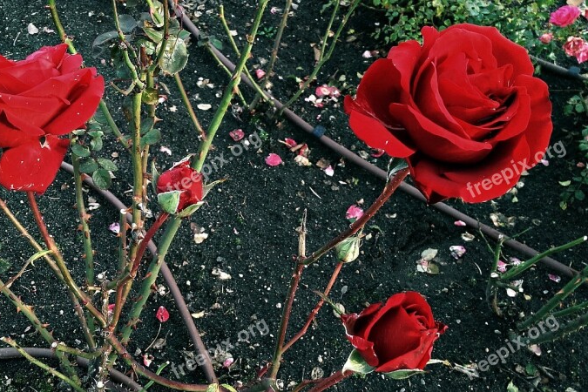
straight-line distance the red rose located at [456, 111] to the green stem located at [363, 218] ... 9 centimetres.
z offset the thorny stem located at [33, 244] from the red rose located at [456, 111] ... 17 centimetres.
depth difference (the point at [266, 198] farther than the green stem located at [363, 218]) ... 55 centimetres.
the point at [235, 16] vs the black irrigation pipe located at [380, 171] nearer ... The black irrigation pipe located at [380, 171].
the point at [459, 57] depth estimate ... 46 centimetres.
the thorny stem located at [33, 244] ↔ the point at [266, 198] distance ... 47 centimetres.
